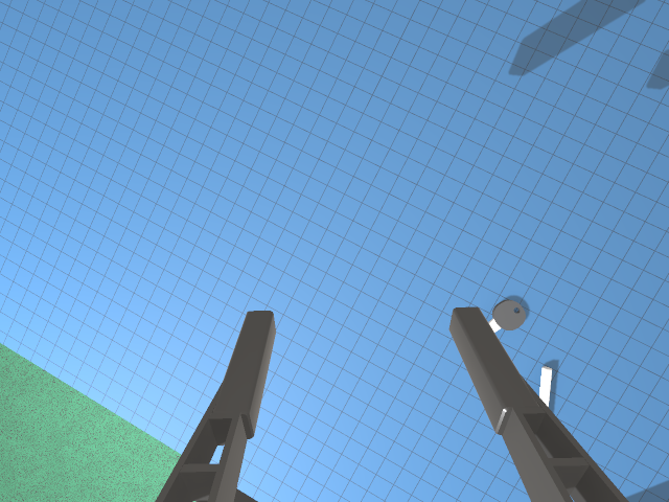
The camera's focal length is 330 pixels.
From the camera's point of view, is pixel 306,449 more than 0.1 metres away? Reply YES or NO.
YES
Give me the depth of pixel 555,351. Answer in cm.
21.7 centimetres
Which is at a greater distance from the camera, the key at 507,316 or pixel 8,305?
Pixel 8,305
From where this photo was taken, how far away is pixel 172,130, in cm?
24.5 centimetres
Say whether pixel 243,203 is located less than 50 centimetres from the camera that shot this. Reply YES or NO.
YES
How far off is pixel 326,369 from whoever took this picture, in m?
0.235 metres
